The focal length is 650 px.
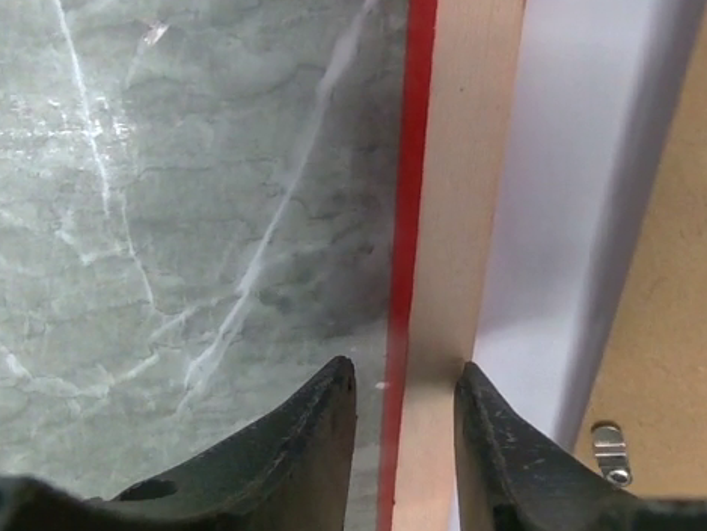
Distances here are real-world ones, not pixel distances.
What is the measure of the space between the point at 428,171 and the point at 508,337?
59mm

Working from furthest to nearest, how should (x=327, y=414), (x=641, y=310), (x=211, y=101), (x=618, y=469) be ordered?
(x=618, y=469), (x=641, y=310), (x=211, y=101), (x=327, y=414)

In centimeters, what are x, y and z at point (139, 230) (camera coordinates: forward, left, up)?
(14.1, 4.4, 0.7)

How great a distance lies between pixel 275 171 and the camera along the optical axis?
5.44 inches

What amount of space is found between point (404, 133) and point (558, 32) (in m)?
0.04

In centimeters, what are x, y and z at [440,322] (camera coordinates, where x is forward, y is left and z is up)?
(14.4, -2.0, -1.3)

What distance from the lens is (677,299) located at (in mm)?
161

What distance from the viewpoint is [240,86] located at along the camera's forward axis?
5.07 inches

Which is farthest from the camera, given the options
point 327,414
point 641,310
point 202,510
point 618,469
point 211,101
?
point 618,469

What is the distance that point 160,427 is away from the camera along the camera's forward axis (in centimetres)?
17.0

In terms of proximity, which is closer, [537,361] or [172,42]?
[172,42]

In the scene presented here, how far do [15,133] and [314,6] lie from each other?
6.0 centimetres

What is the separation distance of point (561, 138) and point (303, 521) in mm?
96

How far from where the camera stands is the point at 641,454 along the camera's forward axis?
18.6 cm

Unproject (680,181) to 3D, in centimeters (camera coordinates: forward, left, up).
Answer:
(14.6, -7.7, 2.0)

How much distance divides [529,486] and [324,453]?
0.04 meters

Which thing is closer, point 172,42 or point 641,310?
point 172,42

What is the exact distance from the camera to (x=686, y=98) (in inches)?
5.35

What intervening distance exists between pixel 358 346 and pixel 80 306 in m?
0.06

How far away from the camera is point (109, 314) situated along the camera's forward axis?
0.15m

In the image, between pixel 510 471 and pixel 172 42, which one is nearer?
pixel 510 471

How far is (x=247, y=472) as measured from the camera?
0.275ft

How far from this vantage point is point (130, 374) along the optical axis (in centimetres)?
16.0
